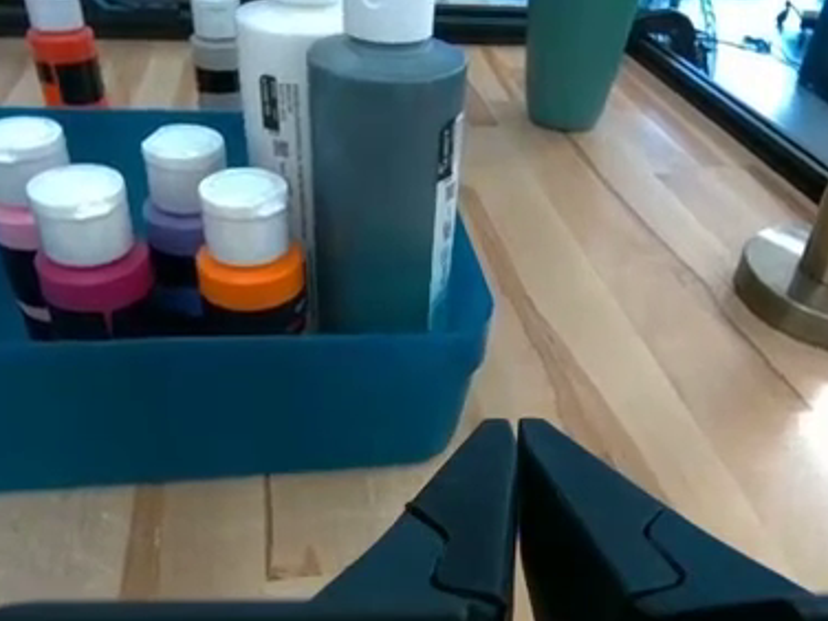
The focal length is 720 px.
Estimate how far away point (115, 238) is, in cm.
21.7
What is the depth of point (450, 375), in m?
0.238
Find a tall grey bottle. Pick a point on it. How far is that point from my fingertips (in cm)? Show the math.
Where the fingertips would meet: at (529, 458), depth: about 10.9 cm
Tall grey bottle: at (384, 71), depth: about 20.4 cm
Forward = object depth - fingertip depth = 20.4 - 10.9 = 9.5 cm
Right of the fingertips: about -3.2 cm
Down from the fingertips: about -9.4 cm
Total distance = sqrt(forward^2 + right^2 + down^2) = sqrt(9.5^2 + (-3.2)^2 + (-9.4)^2) = 13.7 cm
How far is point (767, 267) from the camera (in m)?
0.374
